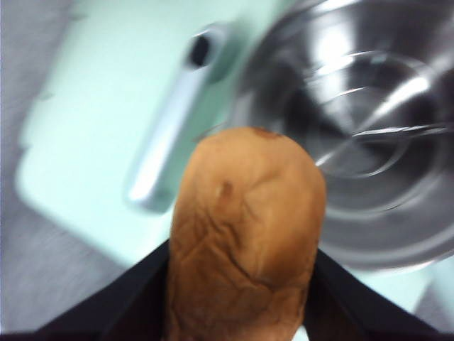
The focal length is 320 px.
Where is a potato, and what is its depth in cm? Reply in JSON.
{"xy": [250, 207], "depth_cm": 8.1}
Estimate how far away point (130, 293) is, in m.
0.082
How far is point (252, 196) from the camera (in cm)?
8.2
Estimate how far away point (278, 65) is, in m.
0.221
